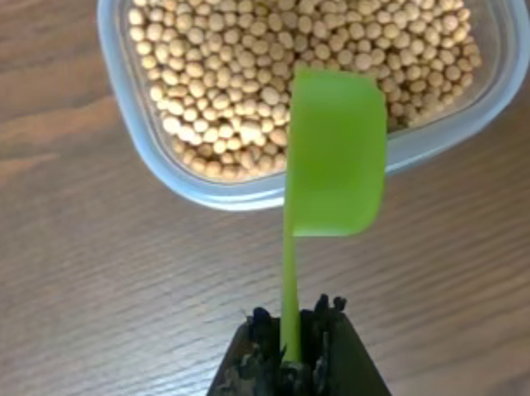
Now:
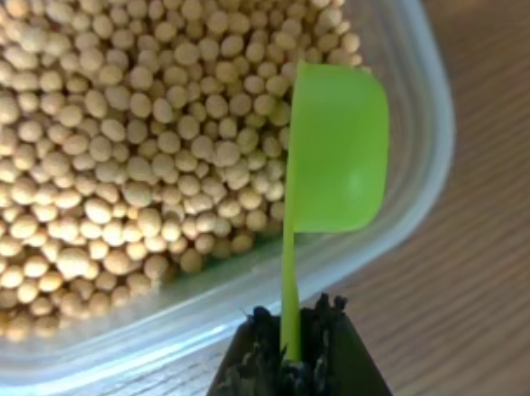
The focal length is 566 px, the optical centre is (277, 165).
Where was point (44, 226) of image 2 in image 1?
[233, 104]
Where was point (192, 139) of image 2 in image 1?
[338, 52]
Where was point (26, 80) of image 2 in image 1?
[229, 5]
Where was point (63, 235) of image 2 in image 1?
[244, 112]
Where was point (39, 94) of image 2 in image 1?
[237, 14]
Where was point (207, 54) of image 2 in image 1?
out of view
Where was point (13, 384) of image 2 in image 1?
[214, 194]
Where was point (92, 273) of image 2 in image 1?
[262, 142]
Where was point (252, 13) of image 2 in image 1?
out of view
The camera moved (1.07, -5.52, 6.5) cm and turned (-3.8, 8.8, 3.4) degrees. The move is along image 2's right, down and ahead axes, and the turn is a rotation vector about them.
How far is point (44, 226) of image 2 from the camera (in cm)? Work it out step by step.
Match in image 1: (233, 104)
Lens distortion: small
Corrected for the turn = (233, 104) rotated by (3.8, -8.8, -3.4) degrees = (138, 69)
Shift in y = 69 − 226 = -157 px
Pixels from centre = 69 − 165 = -96 px
Depth = (focal length × move down − pixels from centre × move ahead) / shift = (566 × (-5.52) − (-96) × 6.5) / (-157) = (-3124.32 − (-624)) / (-157) = -2500.32 / (-157) = 15.9 cm
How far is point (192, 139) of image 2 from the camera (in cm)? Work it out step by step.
Match in image 1: (338, 52)
Lens distortion: small
Corrected for the turn = (338, 52) rotated by (3.8, -8.8, -3.4) degrees = (243, 12)
Shift in y = 12 − 139 = -127 px
Pixels from centre = 12 − 165 = -153 px
Depth = (focal length × move down − pixels from centre × move ahead) / shift = (566 × (-5.52) − (-153) × 6.5) / (-127) = (-3124.32 − (-994.5)) / (-127) = -2129.82 / (-127) = 16.8 cm
